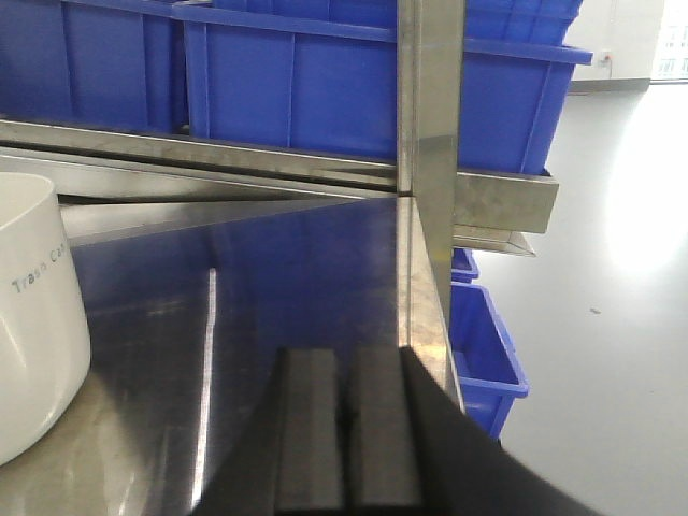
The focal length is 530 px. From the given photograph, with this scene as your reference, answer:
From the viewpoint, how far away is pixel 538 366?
1.636 m

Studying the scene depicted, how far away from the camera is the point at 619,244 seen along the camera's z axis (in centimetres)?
238.1

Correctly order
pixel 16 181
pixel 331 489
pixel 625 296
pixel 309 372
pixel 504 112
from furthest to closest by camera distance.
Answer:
pixel 625 296, pixel 504 112, pixel 16 181, pixel 309 372, pixel 331 489

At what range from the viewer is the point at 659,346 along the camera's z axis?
5.635 ft

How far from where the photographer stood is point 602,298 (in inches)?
78.22

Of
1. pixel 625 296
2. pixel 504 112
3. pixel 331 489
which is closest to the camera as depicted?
pixel 331 489

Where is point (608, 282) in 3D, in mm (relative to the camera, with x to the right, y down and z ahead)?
(1035, 163, 2100)

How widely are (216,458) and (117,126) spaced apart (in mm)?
540

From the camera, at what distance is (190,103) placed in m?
0.647

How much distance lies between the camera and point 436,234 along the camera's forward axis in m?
0.602

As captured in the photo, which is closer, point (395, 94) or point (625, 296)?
point (395, 94)

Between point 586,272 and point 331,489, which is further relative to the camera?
point 586,272

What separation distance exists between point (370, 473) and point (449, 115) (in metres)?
0.512

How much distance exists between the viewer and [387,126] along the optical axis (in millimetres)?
629

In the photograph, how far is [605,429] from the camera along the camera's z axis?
1.387 metres

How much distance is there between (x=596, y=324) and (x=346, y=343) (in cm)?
172.6

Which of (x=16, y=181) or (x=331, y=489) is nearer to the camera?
(x=331, y=489)

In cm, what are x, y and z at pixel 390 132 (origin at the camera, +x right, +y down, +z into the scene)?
(5.5, -12.8, 63.1)

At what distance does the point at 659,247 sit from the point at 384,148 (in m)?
2.190

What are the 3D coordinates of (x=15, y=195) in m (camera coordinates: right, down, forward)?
(-0.187, -0.026, 0.307)

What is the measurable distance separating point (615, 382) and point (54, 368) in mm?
1616

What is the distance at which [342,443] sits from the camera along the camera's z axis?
8.7 cm

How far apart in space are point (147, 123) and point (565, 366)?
1425 mm
